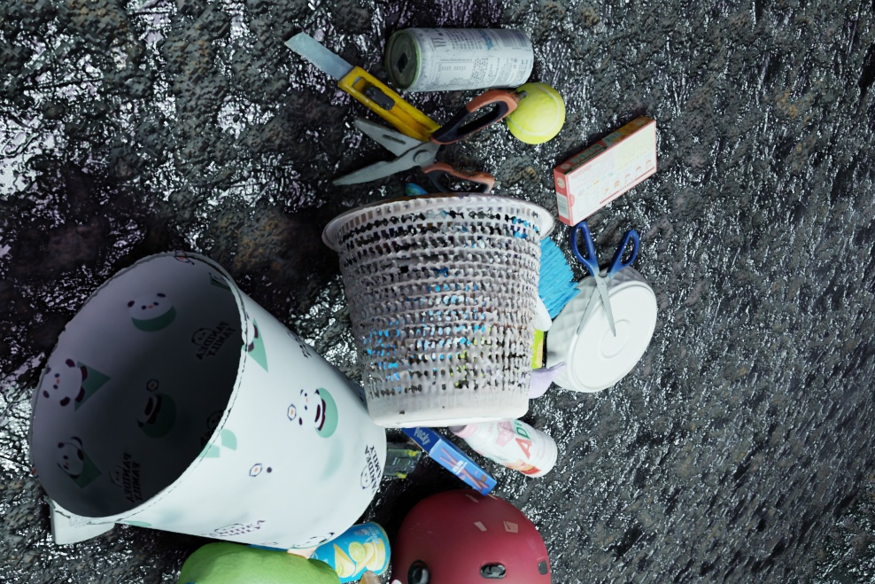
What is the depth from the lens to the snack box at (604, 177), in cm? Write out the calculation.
Opposite edges: (557, 201), (656, 138)
Actual size across the line of sight ≈ 14.8 cm
Size in the image = √((656 - 557)² + (201 - 138)²) = 117 px
Focal length ≈ 810 px
Distance from the camera = focal length · actual size / size in the image = 810 · 14.8 / 117 = 102.5 cm
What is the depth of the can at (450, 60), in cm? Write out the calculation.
Opposite edges: (385, 60), (533, 60)
Actual size across the line of sight ≈ 14.6 cm
Size in the image = 533 - 385 = 148 px
Distance from the camera = focal length · actual size / size in the image = 810 · 14.6 / 148 = 79.9 cm
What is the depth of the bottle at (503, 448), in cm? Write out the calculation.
Opposite edges: (449, 427), (550, 470)
Actual size across the line of sight ≈ 15.2 cm
Size in the image = √((550 - 449)² + (470 - 427)²) = 110 px
Distance from the camera = focal length · actual size / size in the image = 810 · 15.2 / 110 = 111.9 cm
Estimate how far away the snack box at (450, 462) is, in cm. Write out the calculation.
Opposite edges: (403, 428), (490, 491)
Actual size across the line of sight ≈ 13.9 cm
Size in the image = √((490 - 403)² + (491 - 428)²) = 107 px
Distance from the camera = focal length · actual size / size in the image = 810 · 13.9 / 107 = 105.2 cm
